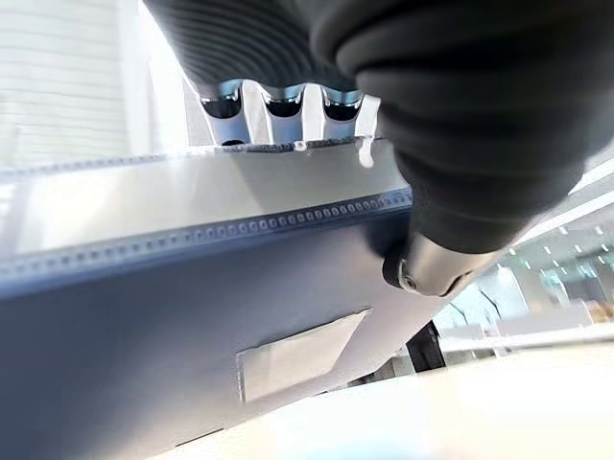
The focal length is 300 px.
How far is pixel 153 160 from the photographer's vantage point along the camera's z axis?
81 mm

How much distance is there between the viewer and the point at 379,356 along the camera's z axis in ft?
0.725

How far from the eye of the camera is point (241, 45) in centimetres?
7.3

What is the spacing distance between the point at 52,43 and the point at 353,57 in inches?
70.50

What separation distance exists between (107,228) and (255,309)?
4.7 centimetres

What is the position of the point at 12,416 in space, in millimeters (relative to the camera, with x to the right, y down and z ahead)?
(-95, 54, 93)

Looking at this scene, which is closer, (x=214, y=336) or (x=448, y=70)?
(x=448, y=70)

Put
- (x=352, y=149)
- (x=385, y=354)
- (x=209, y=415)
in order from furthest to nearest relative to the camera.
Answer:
(x=385, y=354) > (x=209, y=415) > (x=352, y=149)

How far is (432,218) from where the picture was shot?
7.6 cm

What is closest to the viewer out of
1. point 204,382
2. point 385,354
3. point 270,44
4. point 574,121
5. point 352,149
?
point 574,121

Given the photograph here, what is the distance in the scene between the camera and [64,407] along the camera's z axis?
0.331ft

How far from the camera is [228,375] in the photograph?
5.32 inches

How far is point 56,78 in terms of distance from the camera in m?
1.330

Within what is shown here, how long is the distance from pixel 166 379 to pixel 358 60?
0.396 feet

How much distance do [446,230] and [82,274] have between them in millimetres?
84

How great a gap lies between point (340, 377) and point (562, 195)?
194 millimetres

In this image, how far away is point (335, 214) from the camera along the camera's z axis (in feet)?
0.278

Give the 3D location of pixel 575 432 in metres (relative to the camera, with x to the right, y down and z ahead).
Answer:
(0.150, 0.108, 0.171)

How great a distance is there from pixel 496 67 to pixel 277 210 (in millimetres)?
54

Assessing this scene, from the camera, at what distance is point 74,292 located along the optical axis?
2.57 inches

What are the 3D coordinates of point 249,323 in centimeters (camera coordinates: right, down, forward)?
(-2.2, 2.6, 10.3)

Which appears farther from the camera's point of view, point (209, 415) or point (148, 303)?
point (209, 415)
